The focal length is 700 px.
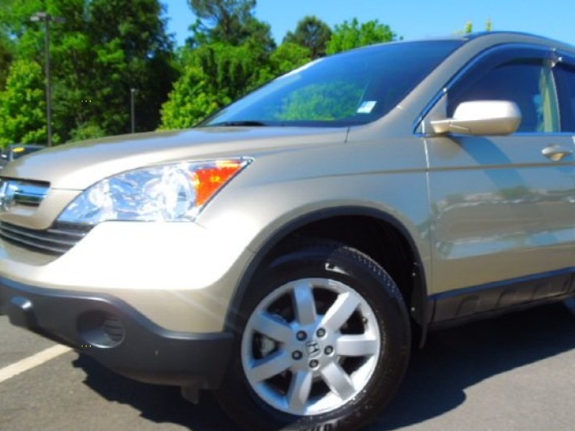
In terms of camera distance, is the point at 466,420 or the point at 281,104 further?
the point at 281,104

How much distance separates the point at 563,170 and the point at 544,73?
0.59 meters

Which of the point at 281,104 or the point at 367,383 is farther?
the point at 281,104

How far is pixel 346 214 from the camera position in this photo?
2.89 m

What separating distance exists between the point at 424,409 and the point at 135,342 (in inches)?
57.2

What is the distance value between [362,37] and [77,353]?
58.8m

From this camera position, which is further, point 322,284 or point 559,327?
point 559,327

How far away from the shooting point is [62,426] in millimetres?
3051

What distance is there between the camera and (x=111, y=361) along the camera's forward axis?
261 cm

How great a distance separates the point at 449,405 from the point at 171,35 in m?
66.7

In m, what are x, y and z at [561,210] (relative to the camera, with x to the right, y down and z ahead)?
(1.52, -0.03, 3.82)

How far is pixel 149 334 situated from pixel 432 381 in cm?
176

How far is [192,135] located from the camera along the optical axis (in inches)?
123

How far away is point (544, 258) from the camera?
374 cm

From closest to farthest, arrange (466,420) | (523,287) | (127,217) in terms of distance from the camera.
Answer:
1. (127,217)
2. (466,420)
3. (523,287)

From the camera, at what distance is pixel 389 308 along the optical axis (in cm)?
295

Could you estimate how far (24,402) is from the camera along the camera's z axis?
132 inches

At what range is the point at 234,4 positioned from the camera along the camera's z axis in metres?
80.4

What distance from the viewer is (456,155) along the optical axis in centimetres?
328

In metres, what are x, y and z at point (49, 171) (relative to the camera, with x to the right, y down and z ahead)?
(-0.97, -0.18, 2.96)

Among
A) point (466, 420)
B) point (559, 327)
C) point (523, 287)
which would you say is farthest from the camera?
point (559, 327)

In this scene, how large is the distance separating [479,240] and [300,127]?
3.36ft

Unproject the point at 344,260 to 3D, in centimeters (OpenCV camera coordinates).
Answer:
(23, 19, 287)
